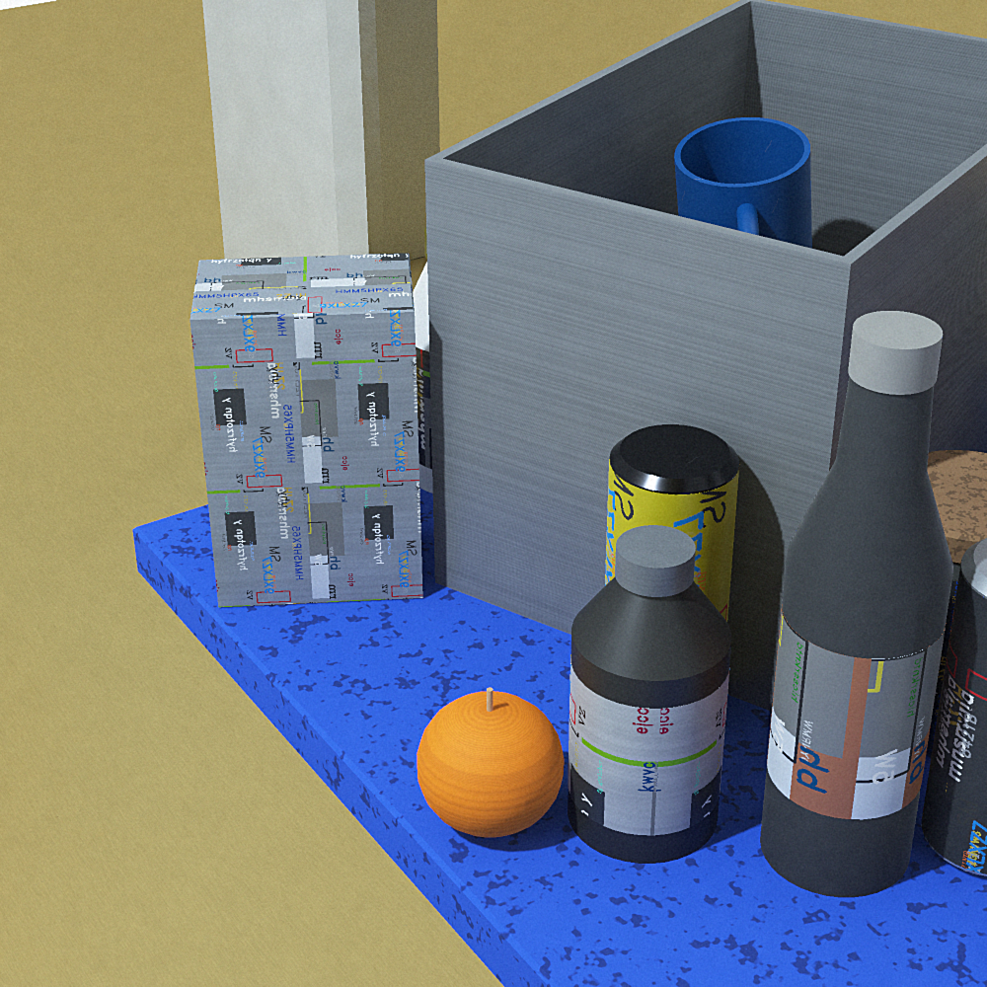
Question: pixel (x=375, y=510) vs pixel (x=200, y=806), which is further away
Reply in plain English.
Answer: Pixel (x=200, y=806) lies farther out.

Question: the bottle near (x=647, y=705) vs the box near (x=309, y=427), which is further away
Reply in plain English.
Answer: The box lies farther out.

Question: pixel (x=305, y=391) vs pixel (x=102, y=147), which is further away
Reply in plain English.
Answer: Pixel (x=102, y=147) lies farther out.

